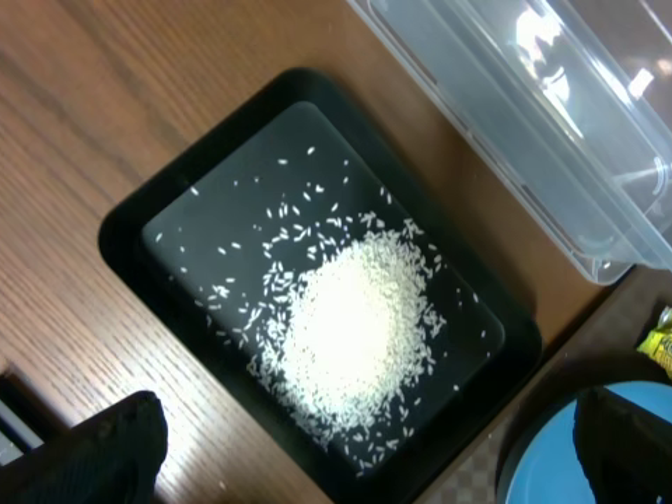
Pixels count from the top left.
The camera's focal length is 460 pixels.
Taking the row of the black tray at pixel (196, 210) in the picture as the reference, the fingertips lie below it.
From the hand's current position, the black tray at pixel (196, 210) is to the left.
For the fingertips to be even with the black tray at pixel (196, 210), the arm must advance 9 in.
